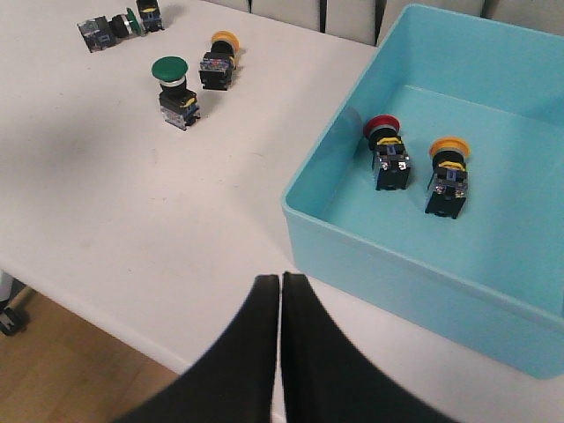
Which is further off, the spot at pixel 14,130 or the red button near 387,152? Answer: spot at pixel 14,130
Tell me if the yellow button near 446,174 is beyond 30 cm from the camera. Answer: yes
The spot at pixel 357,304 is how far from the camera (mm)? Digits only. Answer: 390
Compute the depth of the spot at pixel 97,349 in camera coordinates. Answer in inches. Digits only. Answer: 42.8
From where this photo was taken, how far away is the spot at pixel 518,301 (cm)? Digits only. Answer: 27.3
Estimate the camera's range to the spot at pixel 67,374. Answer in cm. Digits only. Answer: 105.3
